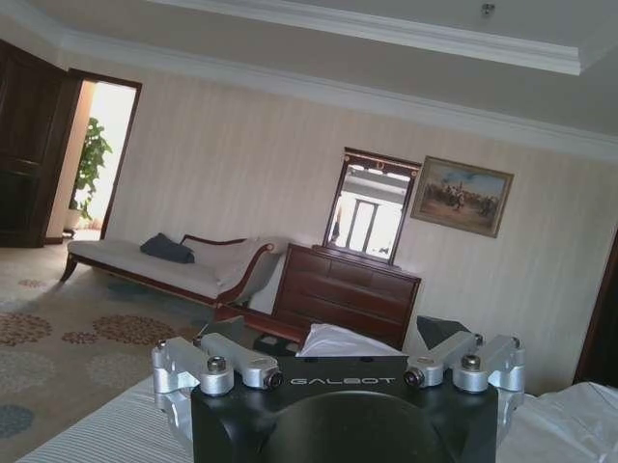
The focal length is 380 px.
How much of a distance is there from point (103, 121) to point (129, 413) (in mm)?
4477

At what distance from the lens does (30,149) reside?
3.907 m

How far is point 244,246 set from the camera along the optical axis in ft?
11.664

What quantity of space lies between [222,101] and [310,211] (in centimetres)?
145.9

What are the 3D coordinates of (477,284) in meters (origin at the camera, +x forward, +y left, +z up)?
(3.480, -1.513, -0.429)

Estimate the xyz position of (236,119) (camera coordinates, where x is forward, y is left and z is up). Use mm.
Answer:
(3869, 770, 1202)

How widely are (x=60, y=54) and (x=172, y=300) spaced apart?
3.040 meters

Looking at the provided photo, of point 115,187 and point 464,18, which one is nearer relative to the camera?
point 464,18

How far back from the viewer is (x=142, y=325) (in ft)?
9.330

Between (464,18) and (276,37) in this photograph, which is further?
(276,37)

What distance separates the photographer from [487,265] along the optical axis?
347.0 cm

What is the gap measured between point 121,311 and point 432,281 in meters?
2.690

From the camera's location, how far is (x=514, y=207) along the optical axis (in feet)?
11.273

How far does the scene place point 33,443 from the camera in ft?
4.744

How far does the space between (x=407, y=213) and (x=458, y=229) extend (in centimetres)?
48.4

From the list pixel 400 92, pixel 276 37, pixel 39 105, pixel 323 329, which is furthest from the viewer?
pixel 39 105

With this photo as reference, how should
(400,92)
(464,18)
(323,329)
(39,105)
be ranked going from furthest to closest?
(39,105) → (400,92) → (464,18) → (323,329)

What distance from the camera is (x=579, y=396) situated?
1.520 meters

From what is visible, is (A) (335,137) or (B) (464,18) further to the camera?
(A) (335,137)

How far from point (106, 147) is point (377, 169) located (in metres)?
3.410

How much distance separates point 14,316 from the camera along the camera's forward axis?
242.4 centimetres

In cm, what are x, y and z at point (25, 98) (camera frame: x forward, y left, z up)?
(374.1, 283.6, 137.4)

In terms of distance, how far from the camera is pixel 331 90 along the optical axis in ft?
12.192
